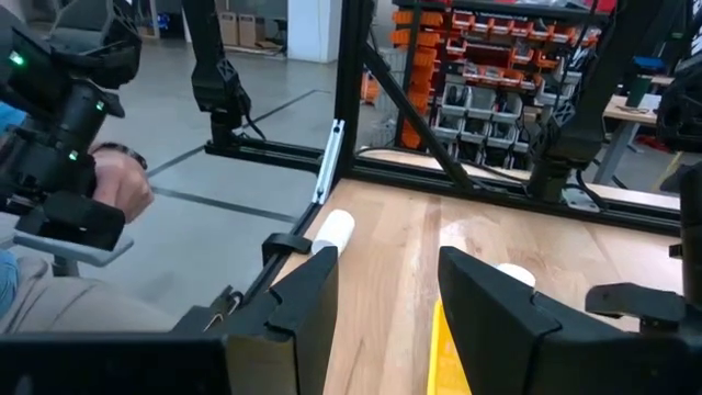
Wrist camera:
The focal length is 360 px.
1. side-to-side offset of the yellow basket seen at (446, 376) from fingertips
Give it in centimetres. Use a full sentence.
Lining my fingers up with the yellow basket seen at (446, 376) takes a sideways move of 7.3 centimetres right.
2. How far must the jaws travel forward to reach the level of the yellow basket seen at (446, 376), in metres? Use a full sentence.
Projected onto the approach axis, the distance from the fingertips to the yellow basket seen at (446, 376) comes to 0.141 metres.
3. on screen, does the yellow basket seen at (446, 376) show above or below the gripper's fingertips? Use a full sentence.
In the picture, the yellow basket seen at (446, 376) is below the gripper's fingertips.
